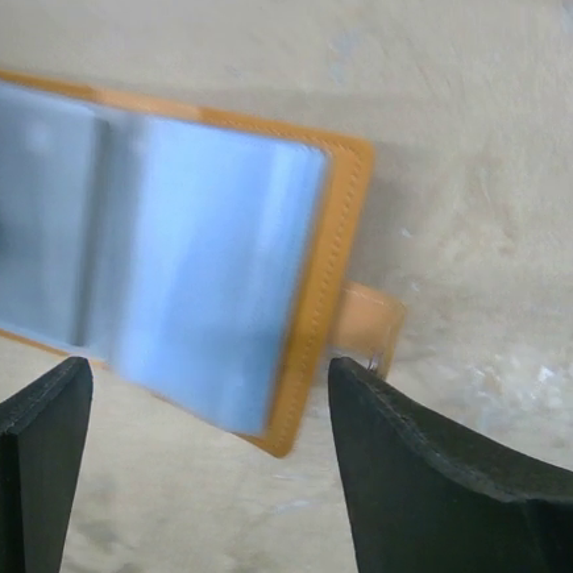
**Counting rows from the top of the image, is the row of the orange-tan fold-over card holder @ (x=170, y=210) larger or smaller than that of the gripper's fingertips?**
The row number is smaller for the orange-tan fold-over card holder @ (x=170, y=210).

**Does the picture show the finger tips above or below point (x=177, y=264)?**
The finger tips appear below point (x=177, y=264) in the picture.

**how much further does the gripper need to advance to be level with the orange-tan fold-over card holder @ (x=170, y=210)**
It's 6.8 cm.

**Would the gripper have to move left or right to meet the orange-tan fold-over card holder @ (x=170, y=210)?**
Left.

